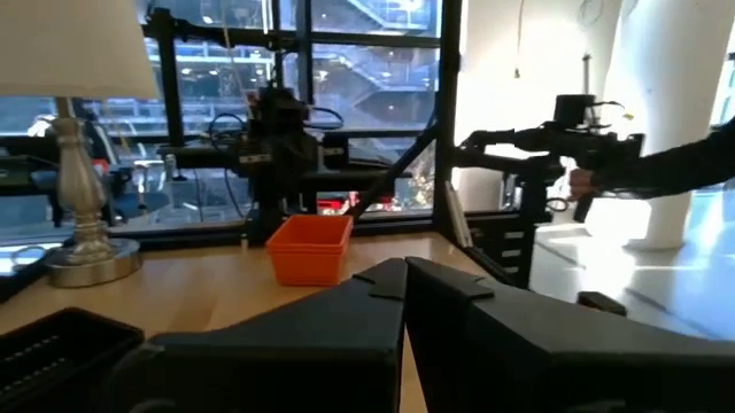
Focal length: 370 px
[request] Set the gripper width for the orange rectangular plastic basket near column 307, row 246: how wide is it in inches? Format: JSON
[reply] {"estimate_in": 4.9}
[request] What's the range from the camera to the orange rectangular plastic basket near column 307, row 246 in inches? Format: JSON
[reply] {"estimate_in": 22.2}
